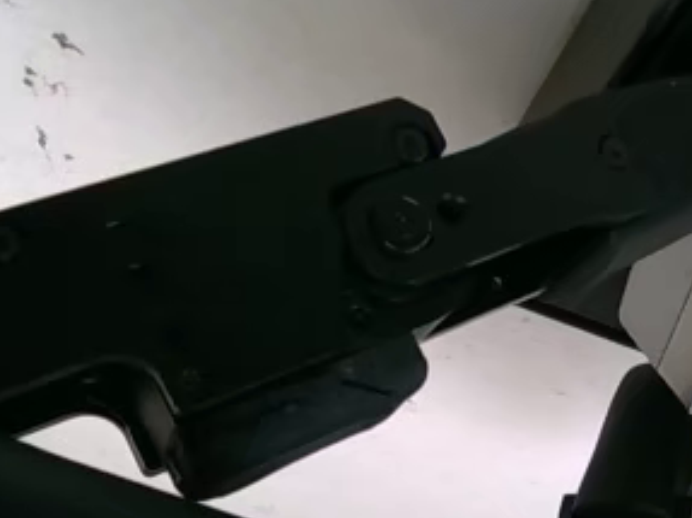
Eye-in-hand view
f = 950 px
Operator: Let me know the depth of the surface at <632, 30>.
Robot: The surface at <632, 30> is at a depth of 13.0 cm.
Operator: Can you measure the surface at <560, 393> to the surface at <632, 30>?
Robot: The estimated distance from the surface at <632, 30> to the surface at <560, 393> is 18.2 cm.
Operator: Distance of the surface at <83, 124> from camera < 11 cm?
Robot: no
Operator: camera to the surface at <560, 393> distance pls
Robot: The depth of the surface at <560, 393> is 29.3 cm.
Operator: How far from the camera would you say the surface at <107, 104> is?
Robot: The surface at <107, 104> is at a depth of 23.9 cm.
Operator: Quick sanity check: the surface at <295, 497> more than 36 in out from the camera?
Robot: no
